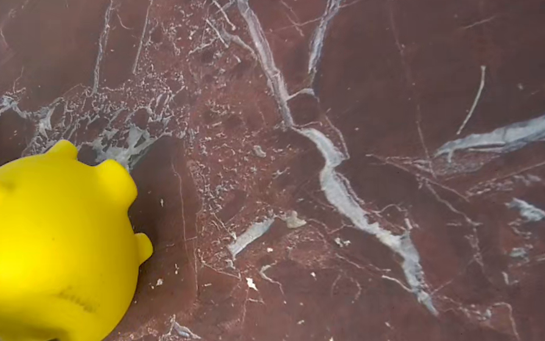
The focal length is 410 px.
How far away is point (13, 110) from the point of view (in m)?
0.355

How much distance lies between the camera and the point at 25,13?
14.89 inches

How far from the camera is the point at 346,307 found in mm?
226

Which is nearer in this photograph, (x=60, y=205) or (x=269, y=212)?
(x=60, y=205)

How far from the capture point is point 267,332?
23.5 centimetres

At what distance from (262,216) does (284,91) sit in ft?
0.245

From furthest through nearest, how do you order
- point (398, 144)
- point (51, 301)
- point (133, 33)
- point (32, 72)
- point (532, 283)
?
point (32, 72) > point (133, 33) > point (398, 144) > point (532, 283) > point (51, 301)

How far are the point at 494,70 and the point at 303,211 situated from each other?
0.369 feet

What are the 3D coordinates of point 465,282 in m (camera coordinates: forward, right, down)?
(0.214, 0.088, 0.050)

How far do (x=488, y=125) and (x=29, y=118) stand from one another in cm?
34.3

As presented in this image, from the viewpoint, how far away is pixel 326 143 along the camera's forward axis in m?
0.252

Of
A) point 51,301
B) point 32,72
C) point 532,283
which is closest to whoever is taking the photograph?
point 51,301

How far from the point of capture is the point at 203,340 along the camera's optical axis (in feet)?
0.804

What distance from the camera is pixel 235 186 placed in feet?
0.864

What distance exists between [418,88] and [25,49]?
1.128ft

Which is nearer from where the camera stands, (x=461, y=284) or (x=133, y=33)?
(x=461, y=284)

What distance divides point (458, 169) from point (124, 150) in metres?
0.214

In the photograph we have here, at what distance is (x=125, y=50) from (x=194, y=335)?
8.37 inches

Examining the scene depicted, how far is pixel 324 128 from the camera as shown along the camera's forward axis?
0.254 meters

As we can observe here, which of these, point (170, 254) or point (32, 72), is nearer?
point (170, 254)

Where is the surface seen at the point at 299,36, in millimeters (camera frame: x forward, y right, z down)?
(274, 13, -77)

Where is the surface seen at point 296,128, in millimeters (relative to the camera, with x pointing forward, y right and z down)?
(260, 12, -23)

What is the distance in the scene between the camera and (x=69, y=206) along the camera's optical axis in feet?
0.640
